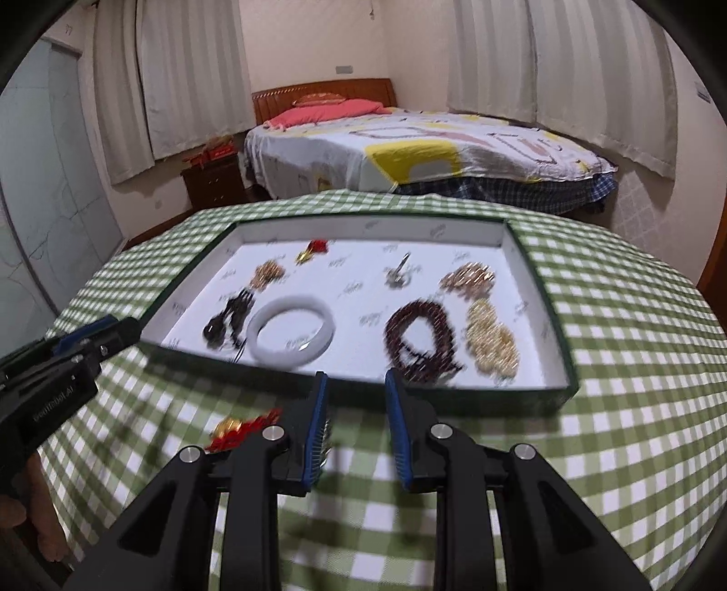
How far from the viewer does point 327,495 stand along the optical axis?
125mm

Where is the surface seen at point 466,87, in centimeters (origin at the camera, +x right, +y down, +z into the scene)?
(80.0, -160.2, 139.6)

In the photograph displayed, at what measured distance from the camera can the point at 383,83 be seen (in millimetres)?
2101

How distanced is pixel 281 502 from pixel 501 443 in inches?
5.08

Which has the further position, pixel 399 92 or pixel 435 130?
pixel 399 92

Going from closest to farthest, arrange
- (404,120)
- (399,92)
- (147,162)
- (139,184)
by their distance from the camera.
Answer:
1. (404,120)
2. (147,162)
3. (139,184)
4. (399,92)

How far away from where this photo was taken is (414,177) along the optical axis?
0.512 meters

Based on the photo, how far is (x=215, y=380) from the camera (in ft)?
0.616

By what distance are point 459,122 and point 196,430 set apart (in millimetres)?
1453

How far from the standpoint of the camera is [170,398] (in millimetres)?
179

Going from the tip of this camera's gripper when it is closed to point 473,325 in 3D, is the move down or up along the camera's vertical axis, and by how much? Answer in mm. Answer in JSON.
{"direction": "up", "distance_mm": 26}

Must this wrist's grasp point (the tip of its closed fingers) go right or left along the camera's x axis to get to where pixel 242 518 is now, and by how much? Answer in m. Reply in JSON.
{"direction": "left", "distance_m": 0.025}

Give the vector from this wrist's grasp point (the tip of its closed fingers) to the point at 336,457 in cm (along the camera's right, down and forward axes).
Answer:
(-1.2, 4.6, 1.4)

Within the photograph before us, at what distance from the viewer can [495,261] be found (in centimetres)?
26.2

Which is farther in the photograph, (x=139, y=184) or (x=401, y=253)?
(x=139, y=184)

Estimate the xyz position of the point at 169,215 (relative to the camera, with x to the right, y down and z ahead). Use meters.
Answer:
(-1.701, -0.879, 2.024)

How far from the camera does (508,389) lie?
0.395 feet

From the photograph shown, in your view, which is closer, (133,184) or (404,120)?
(404,120)

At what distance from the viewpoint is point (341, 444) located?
0.148 metres

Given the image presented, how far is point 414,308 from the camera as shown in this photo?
8.33 inches

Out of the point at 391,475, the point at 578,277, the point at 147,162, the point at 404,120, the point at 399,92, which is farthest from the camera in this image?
the point at 399,92

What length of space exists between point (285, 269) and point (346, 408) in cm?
17.5

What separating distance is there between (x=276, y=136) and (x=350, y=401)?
4.555 ft

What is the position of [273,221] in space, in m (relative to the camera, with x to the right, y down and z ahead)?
(-0.103, -0.113, 0.326)

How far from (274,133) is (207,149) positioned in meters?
0.722

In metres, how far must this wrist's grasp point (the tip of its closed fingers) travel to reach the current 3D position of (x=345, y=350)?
0.072

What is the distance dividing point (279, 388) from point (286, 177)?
1.051m
